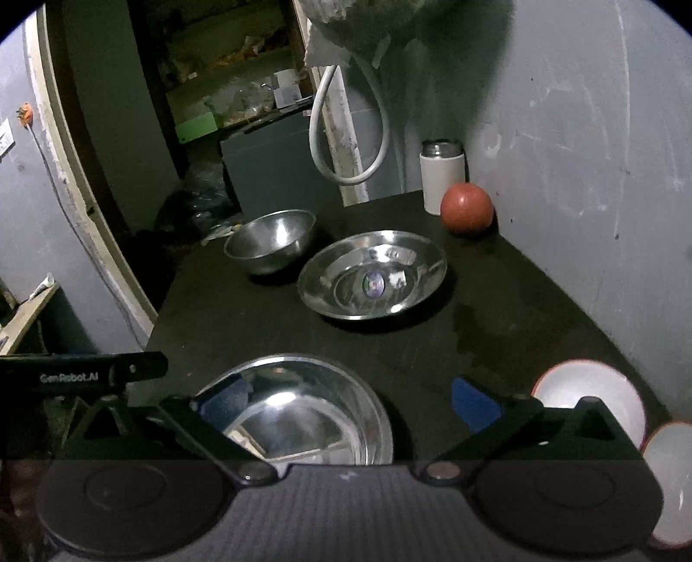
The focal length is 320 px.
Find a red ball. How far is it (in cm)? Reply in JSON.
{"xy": [467, 211], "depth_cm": 36.3}
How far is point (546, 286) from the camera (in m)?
0.292
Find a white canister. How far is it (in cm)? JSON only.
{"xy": [443, 164], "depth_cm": 40.4}
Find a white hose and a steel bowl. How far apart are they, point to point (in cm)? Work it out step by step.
White hose: at (368, 73), depth ≈ 50.3 cm
Steel bowl: at (378, 274), depth ≈ 36.3 cm
Difference across the image ≈ 40.1 cm
Depth difference = 50.3 - 36.3 = 14.0 cm
Straight-line distance = √(difference across the image² + depth difference²) = √(40.1² + 14.0²) = 42.5 cm
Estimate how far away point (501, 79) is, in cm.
25.9
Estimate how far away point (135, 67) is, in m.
1.184
